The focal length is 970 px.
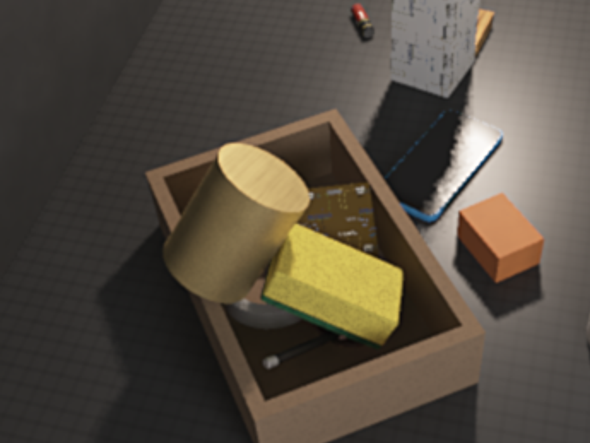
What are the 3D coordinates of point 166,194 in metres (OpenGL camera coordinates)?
(-0.121, 0.025, -0.910)

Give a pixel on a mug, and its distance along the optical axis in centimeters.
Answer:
(235, 223), 77.5 centimeters

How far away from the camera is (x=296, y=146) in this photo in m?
0.968

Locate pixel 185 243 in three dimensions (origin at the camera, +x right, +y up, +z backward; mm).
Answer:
(-91, -19, -804)

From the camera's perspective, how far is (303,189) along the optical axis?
0.819m

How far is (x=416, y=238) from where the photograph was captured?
0.852 metres

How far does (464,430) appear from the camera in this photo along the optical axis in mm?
806

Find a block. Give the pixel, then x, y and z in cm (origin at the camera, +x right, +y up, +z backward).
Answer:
(500,236), at (18.9, -1.5, -89.8)

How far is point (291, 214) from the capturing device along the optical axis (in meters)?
0.780

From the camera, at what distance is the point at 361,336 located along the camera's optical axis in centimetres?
81.2

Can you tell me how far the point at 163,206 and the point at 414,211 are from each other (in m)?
0.250

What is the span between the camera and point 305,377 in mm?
848

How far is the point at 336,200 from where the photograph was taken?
87.5cm
